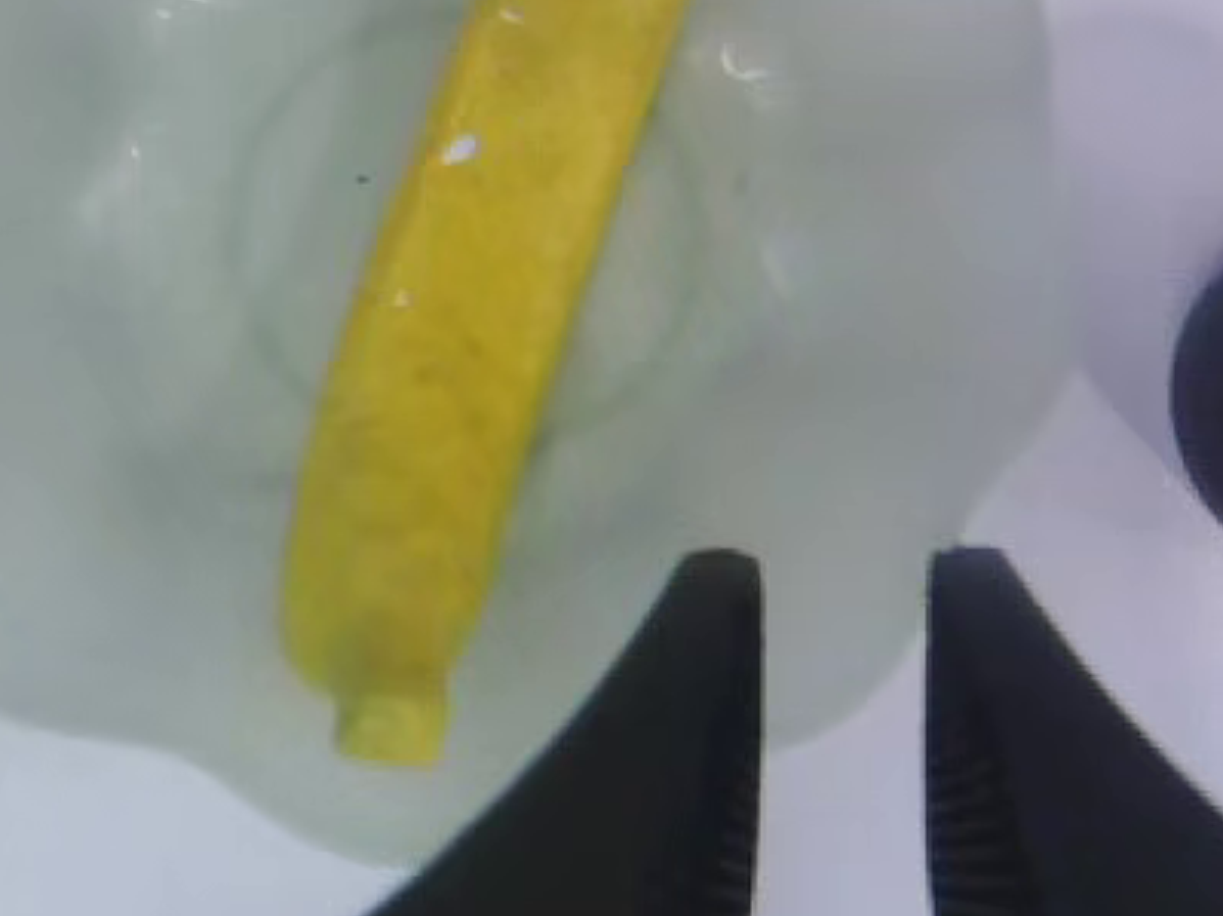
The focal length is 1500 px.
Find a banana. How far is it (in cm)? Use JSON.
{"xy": [473, 280], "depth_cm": 25.0}
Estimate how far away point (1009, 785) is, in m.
0.08
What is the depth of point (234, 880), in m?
0.27
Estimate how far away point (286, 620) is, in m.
0.23
